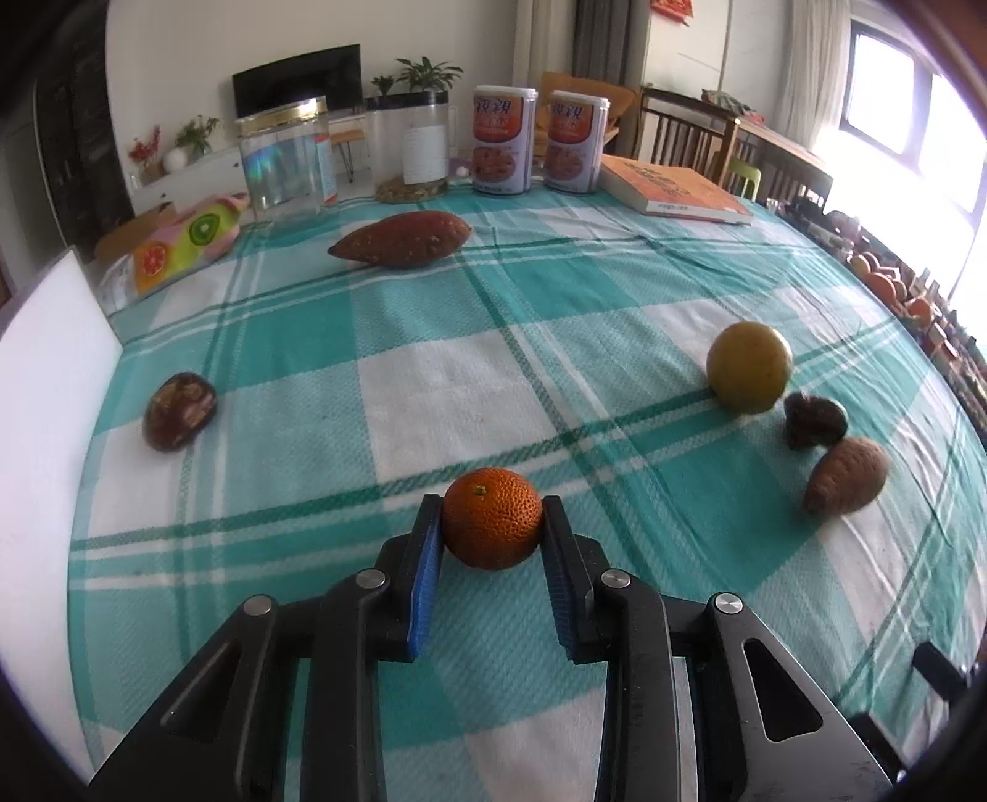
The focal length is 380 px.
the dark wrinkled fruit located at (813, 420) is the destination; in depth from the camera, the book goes closer
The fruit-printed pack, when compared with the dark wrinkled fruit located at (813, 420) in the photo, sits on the left.
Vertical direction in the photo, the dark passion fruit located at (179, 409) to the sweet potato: up.
